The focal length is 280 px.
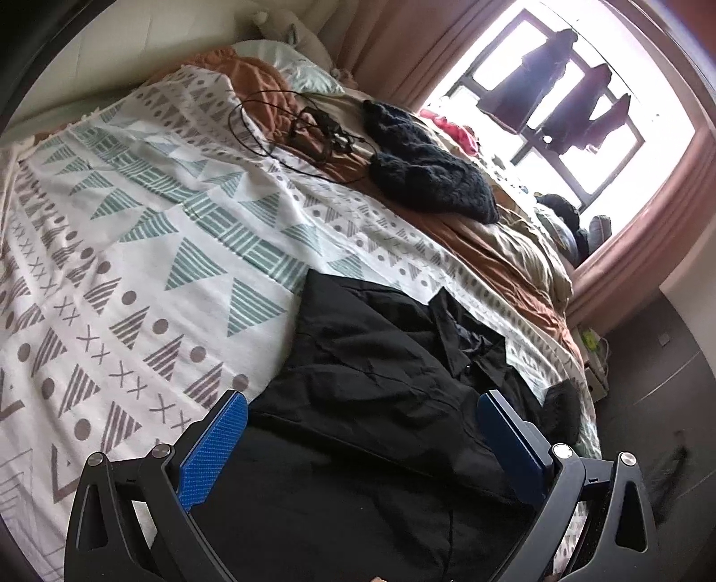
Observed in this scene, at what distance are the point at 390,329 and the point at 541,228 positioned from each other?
1.462 metres

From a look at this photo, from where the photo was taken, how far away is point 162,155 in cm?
30.5

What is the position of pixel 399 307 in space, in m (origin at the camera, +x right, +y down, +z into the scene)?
(0.052, -0.005, 0.357)

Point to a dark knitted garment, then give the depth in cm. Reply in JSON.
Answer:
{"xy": [425, 175], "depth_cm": 57.8}

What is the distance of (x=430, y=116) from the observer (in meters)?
1.249

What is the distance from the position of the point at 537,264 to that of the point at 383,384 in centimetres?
87.7

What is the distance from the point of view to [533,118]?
129.6 cm

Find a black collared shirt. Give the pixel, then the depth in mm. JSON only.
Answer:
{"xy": [381, 366], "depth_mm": 269}

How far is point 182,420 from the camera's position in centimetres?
16.2

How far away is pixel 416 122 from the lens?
3.231ft

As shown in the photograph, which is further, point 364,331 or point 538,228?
point 538,228

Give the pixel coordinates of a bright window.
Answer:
[559,98]

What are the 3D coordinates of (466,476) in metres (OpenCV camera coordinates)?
(0.109, 0.168, 0.228)

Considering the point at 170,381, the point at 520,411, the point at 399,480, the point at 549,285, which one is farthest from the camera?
the point at 549,285

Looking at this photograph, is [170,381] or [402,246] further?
[402,246]

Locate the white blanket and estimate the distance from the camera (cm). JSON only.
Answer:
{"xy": [156, 268], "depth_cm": 21.8}

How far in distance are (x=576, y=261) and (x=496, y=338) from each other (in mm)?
1383

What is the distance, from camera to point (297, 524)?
0.149 metres

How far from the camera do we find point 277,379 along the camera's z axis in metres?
0.210

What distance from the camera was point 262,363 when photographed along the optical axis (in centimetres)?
23.5

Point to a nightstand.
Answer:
(595, 358)

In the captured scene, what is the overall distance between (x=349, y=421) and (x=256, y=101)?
66.0 cm
